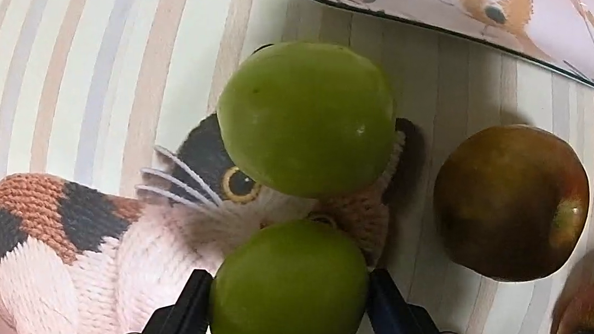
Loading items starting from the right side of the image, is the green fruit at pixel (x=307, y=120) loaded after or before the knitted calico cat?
before
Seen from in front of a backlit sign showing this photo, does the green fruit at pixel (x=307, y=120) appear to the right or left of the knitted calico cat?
right
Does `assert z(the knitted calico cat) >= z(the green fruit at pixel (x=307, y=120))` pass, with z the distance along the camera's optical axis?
yes
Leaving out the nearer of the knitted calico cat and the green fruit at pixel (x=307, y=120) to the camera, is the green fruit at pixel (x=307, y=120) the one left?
no
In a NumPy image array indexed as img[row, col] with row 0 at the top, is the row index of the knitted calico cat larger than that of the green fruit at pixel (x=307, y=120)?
yes
